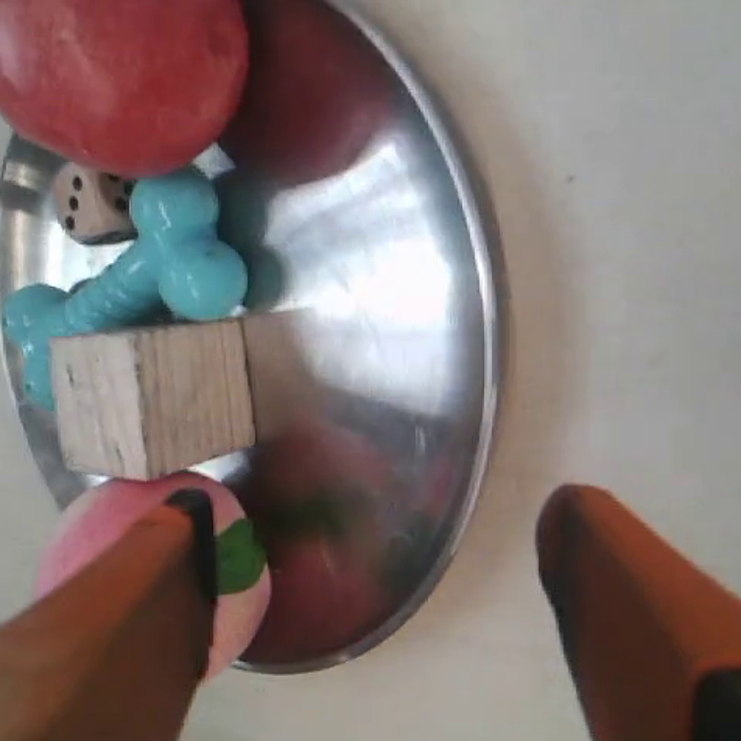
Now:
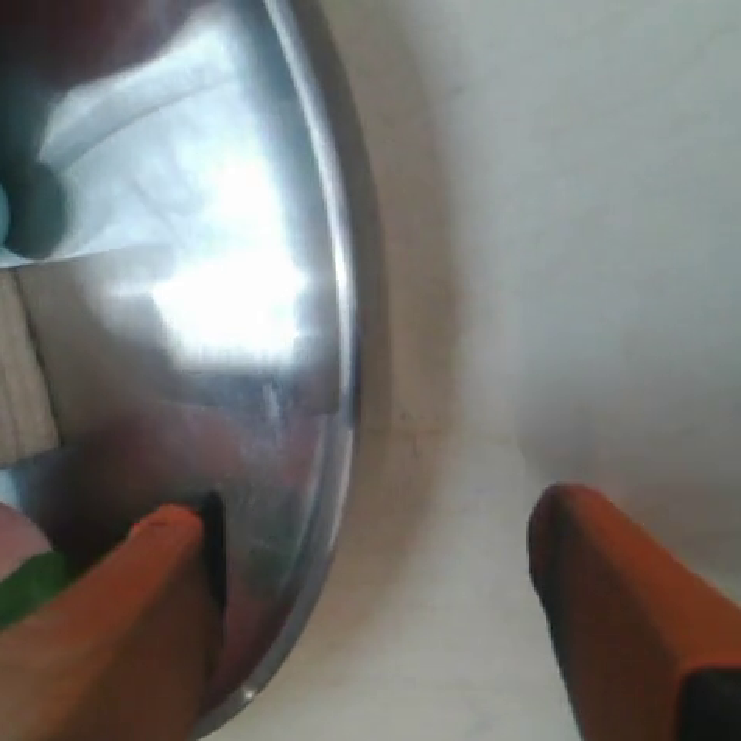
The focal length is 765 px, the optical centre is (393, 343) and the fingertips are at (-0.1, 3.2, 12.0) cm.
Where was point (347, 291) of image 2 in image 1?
[492, 368]
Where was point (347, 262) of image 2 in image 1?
[494, 347]
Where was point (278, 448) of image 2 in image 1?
[422, 472]
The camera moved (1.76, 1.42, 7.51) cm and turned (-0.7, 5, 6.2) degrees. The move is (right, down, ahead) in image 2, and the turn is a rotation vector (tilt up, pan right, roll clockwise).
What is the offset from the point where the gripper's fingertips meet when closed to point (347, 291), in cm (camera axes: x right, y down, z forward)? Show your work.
Match in image 1: (492, 368)
Lens distortion: small
With the camera's turn undone = (492, 368) rotated by (0.7, -5, -6.2) degrees = (426, 351)
Parallax in x = 426 − 347 = 79 px
Pixels from centre = 426 − 393 = 33 px
Depth = (focal length × move right − pixels from centre × move ahead) / parallax = (765 × 1.76 − 33 × 7.51) / 79 = (1346.4 − 247.83) / 79 = 1098.57 / 79 = 13.9 cm
Right of the camera = (x − centre x) × depth / focal length = (347 − 393) × 13.9 / 765 = -0.8 cm
Down from the camera = (y − centre y) × depth / focal length = (291 − 343) × 13.9 / 765 = -0.9 cm
From the fingertips = (right, down, depth) − fingertips = (-0.8, -0.9, 13.9) − (-0.1, 3.2, 12.0) = (-0.7, -4.1, 1.9) cm
Would closing now pinch that exact spot? no
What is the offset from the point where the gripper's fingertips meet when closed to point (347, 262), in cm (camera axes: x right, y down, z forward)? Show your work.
Match in image 1: (494, 347)
Lens distortion: small
With the camera's turn undone = (494, 347) rotated by (0.7, -5, -6.2) degrees = (426, 330)
Parallax in x = 426 − 347 = 79 px
Pixels from centre = 426 − 393 = 33 px
Depth = (focal length × move right − pixels from centre × move ahead) / parallax = (765 × 1.76 − 33 × 7.51) / 79 = (1346.4 − 247.83) / 79 = 1098.57 / 79 = 13.9 cm
Right of the camera = (x − centre x) × depth / focal length = (347 − 393) × 13.9 / 765 = -0.8 cm
Down from the camera = (y − centre y) × depth / focal length = (262 − 343) × 13.9 / 765 = -1.5 cm
From the fingertips = (right, down, depth) − fingertips = (-0.8, -1.5, 13.9) − (-0.1, 3.2, 12.0) = (-0.7, -4.7, 1.9) cm
Would closing now pinch that exact spot? no
